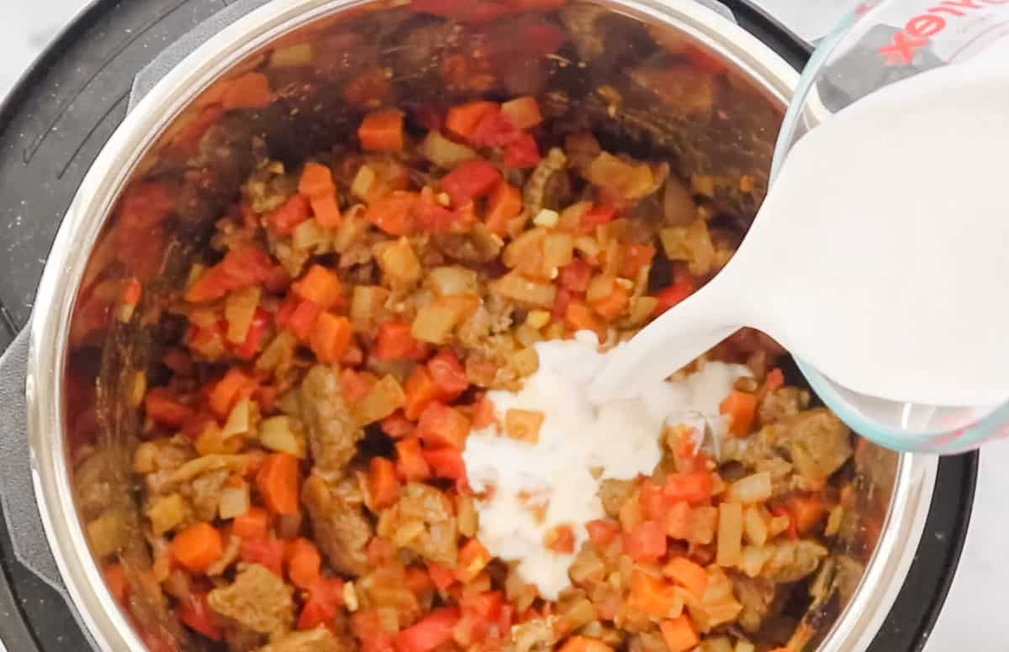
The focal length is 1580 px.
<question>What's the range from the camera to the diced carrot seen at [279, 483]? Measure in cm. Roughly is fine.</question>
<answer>44</answer>
